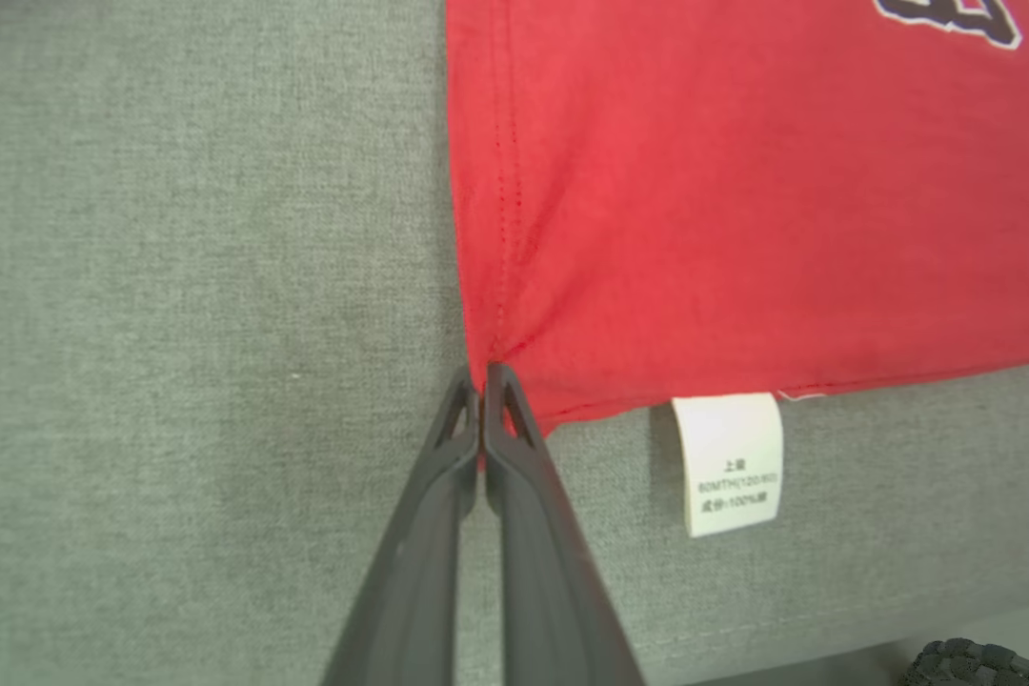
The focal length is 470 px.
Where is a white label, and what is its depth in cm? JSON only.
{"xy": [728, 462], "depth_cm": 10.9}
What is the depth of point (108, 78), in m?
0.107
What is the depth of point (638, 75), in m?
0.124
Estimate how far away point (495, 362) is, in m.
0.104
